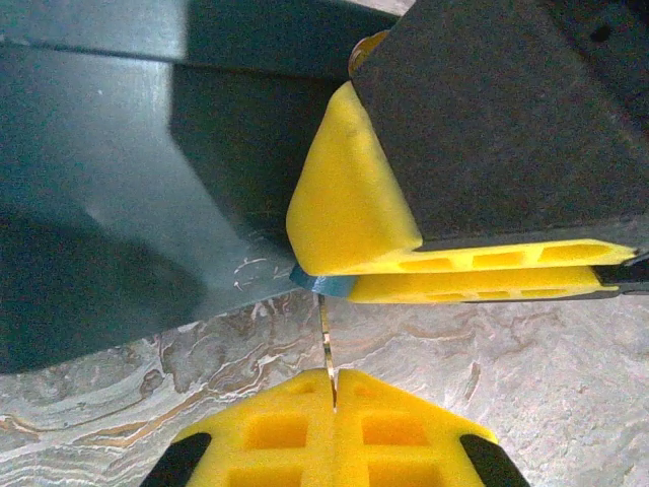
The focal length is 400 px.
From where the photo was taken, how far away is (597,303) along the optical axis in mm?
309

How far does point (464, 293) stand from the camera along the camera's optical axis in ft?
0.312

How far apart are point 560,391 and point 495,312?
0.059m

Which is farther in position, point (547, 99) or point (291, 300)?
point (291, 300)

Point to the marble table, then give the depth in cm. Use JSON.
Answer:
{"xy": [507, 355], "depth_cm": 23.5}

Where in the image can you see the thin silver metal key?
(326, 345)

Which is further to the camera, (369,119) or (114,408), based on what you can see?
(114,408)

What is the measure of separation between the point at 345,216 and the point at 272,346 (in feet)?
0.381

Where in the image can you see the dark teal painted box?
[123,182]

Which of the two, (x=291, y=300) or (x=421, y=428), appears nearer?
(x=421, y=428)

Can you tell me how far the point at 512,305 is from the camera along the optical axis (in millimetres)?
260

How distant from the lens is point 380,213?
66 millimetres

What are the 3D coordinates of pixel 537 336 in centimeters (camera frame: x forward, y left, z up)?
(25.6, -13.5, -6.0)

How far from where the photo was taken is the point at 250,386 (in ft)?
0.530

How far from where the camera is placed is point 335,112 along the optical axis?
73mm

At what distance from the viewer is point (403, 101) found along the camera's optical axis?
0.065 meters

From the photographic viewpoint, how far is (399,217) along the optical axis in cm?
6.4

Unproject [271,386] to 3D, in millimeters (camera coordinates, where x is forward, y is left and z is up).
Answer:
(165, 24, -59)

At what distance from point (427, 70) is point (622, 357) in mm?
317

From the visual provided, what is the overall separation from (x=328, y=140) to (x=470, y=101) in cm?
2.7
